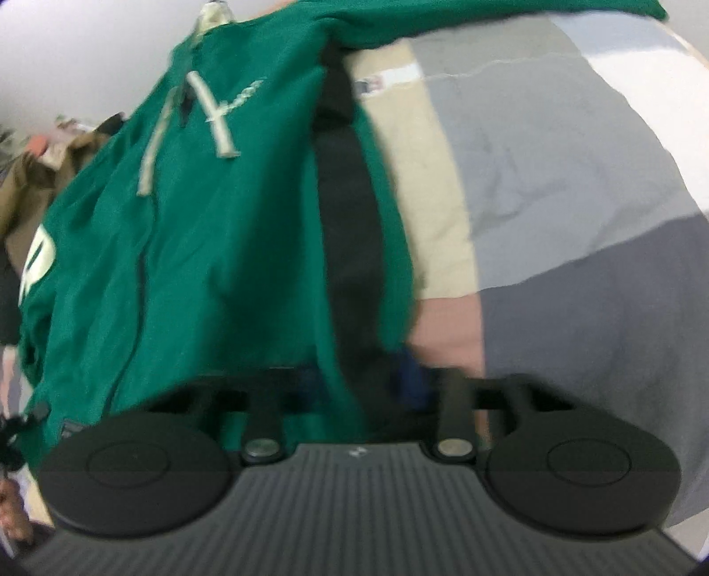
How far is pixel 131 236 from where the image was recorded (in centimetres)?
29.8

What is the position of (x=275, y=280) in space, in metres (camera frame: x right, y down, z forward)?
(-0.045, 0.001, 0.173)

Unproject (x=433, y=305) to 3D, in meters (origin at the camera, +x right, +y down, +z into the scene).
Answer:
(0.034, 0.012, 0.150)

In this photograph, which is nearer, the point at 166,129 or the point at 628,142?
the point at 628,142

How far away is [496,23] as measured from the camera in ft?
0.705

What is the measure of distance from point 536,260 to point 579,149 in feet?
0.259

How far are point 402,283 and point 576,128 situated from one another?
0.475ft

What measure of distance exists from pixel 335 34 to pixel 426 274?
0.815ft

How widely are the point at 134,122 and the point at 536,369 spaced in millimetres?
643

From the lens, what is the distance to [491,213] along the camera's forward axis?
0.519 feet

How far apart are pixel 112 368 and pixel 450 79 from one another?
0.369 metres

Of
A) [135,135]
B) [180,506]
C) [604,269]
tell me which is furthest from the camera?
[135,135]

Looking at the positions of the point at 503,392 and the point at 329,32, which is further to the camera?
the point at 329,32

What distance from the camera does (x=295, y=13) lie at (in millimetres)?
321

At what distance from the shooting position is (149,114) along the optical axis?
0.435 meters

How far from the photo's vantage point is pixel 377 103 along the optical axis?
0.225 meters

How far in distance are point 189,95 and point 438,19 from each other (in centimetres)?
36.3

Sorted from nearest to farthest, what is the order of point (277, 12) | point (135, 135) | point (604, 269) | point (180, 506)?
1. point (180, 506)
2. point (604, 269)
3. point (277, 12)
4. point (135, 135)

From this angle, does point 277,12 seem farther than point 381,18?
Yes

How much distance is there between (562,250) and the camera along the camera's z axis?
135mm

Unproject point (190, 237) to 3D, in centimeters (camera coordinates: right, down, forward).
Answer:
(-13.9, -3.3, 24.6)

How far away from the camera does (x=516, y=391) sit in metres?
0.076

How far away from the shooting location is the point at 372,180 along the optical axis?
7.26 inches
